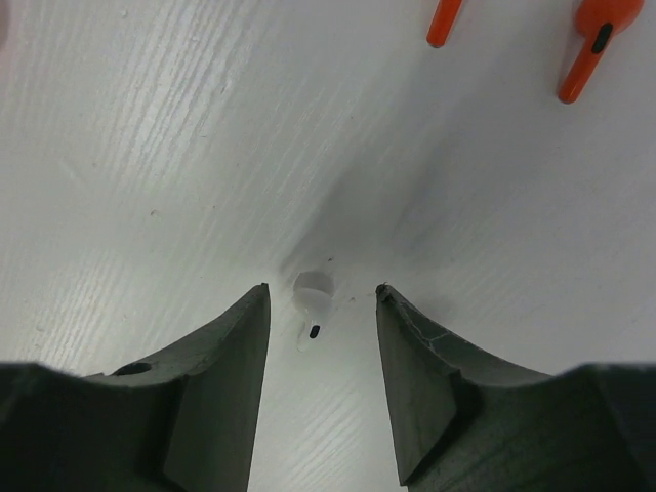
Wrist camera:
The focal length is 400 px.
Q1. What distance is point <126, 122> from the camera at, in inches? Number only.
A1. 5.4

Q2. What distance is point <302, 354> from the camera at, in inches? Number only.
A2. 7.1

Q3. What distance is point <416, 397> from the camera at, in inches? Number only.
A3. 3.4

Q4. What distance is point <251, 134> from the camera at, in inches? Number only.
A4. 5.5

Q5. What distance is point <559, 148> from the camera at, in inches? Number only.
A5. 5.4

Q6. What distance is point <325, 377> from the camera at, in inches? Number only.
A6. 7.3

